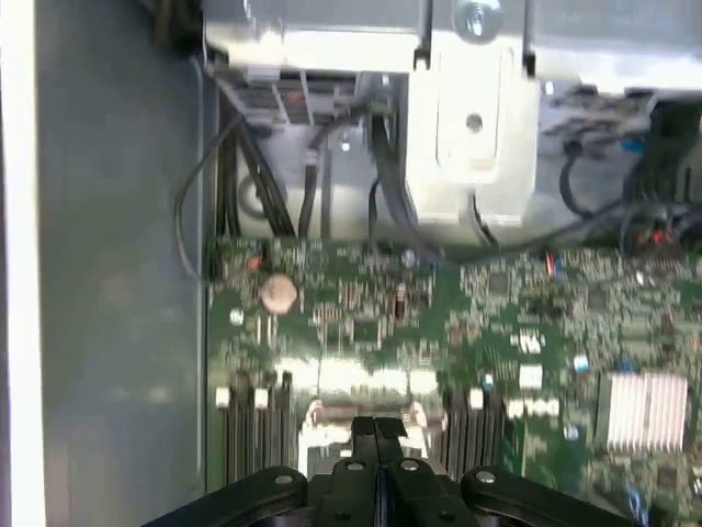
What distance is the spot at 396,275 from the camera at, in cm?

About 24.6 centimeters.

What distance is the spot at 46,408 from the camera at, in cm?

About 10.8 centimeters.

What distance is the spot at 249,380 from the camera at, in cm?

About 24.8 centimeters.

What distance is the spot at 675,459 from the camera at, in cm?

About 26.0 centimeters.

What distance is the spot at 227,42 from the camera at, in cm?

About 14.5 centimeters.

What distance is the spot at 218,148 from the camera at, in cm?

About 25.2 centimeters.

